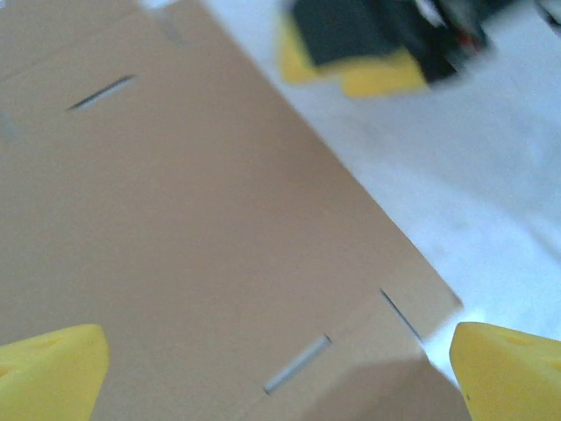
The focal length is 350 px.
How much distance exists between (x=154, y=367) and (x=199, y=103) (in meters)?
0.215

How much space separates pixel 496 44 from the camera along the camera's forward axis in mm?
336

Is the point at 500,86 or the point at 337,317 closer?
the point at 337,317

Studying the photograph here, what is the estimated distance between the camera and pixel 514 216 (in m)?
0.284

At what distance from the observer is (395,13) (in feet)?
0.481

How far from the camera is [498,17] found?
16.9 centimetres

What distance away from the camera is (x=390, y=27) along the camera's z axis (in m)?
0.149

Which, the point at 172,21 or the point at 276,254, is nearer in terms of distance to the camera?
the point at 276,254

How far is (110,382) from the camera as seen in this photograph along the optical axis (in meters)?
0.237

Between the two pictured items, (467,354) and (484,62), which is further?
(484,62)

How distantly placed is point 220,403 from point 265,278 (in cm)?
9.1

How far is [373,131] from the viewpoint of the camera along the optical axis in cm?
30.3

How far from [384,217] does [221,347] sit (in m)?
0.161

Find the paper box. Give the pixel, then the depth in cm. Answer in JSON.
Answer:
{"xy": [175, 219], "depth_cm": 27.2}

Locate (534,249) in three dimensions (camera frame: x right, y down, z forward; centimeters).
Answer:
(21.0, 3.1, 27.7)

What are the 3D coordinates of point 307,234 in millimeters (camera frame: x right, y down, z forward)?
(25, 18, 273)

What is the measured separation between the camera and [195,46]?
0.321m

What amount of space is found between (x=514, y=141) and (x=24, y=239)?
41.8cm
